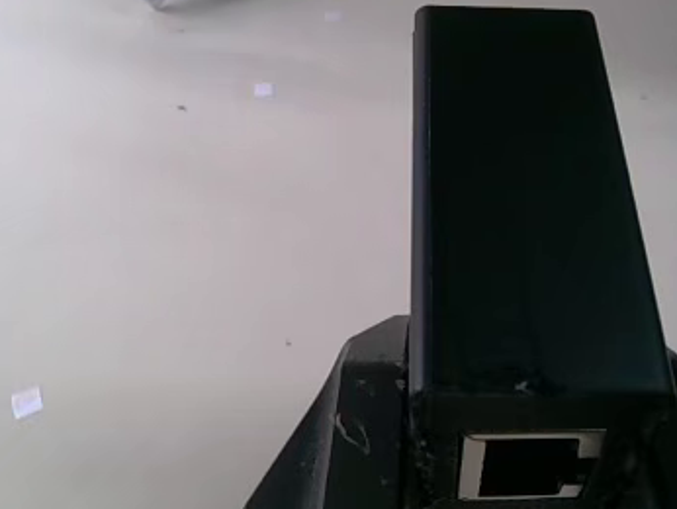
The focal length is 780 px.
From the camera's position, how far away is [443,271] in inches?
2.58

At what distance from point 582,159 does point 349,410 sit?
3.3 cm

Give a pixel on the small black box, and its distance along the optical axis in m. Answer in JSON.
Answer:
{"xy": [527, 196], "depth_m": 0.070}

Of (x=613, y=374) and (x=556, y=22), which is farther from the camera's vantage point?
(x=556, y=22)

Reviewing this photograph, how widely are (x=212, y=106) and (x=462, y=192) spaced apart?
0.462 ft

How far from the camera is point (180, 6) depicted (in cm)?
22.7

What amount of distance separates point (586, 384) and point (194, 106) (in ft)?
0.521

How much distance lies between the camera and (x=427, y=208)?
70mm

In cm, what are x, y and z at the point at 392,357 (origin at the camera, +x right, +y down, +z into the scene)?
(0.6, 1.1, 8.0)

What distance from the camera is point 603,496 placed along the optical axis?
7.0 centimetres

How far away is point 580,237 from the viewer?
0.220 feet

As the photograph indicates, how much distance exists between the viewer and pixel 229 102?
20.1 centimetres

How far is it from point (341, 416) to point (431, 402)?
0.014m

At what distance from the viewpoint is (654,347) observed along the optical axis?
0.199 ft

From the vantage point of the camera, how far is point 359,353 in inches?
3.19

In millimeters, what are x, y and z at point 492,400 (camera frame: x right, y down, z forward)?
(12, 12, 60)
